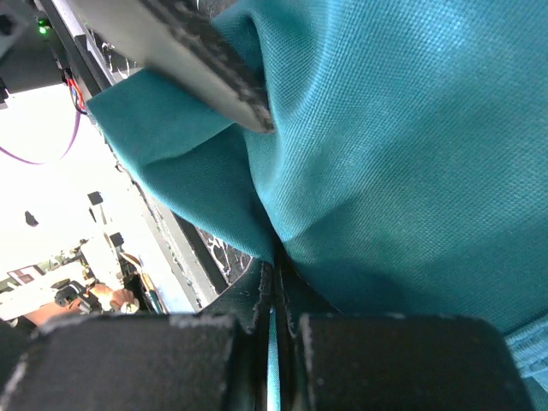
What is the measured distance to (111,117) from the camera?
0.10 m

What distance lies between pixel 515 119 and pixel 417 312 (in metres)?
0.05

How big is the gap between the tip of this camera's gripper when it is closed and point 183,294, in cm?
27.5

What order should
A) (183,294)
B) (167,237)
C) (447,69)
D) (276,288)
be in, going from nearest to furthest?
1. (447,69)
2. (276,288)
3. (167,237)
4. (183,294)

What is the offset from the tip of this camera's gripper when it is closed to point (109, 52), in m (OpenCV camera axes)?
(-0.121, -0.134, 0.093)

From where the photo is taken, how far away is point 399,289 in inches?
3.30

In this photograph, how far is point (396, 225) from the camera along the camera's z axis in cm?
7.5

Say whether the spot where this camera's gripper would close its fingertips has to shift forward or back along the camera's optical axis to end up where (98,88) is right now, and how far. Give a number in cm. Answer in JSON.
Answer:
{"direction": "forward", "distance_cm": 16.2}

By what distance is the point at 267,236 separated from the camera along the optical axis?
0.383 ft

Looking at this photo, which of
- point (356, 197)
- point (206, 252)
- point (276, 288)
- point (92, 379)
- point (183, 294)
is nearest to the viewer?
point (92, 379)

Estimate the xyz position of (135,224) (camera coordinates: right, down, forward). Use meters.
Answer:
(-0.203, 0.022, 0.477)

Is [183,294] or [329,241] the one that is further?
[183,294]

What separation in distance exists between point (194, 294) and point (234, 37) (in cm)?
29.7

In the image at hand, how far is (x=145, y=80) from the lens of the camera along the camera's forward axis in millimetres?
98

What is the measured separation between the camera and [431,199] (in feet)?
0.23

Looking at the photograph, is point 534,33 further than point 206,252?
No

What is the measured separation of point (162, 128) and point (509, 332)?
3.71 inches

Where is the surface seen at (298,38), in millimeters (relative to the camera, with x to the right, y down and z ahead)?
(4, -36, 71)

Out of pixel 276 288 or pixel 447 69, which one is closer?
pixel 447 69

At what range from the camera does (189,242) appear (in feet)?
0.93

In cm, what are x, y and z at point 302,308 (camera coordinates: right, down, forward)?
(0.6, 2.4, 7.9)

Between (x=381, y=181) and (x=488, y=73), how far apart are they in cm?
2.8

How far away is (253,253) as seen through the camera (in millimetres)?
114

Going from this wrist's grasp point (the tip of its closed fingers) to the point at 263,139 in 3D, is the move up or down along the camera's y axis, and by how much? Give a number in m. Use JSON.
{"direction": "up", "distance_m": 0.038}

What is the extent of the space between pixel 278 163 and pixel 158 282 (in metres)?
0.51

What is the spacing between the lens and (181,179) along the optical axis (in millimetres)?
107

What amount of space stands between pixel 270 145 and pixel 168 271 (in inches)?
14.49
